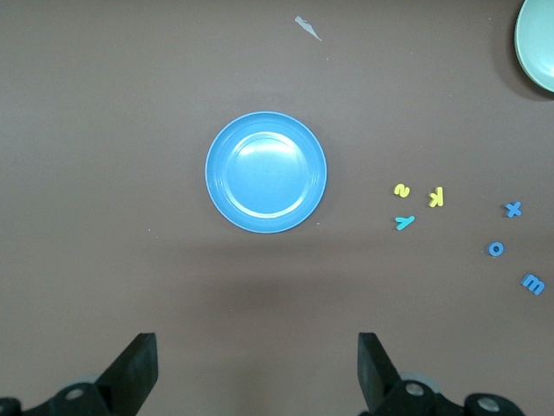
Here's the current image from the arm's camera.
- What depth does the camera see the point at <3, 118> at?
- 0.569 m
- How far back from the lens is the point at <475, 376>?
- 0.619 m
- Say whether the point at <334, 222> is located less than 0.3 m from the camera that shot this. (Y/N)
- N
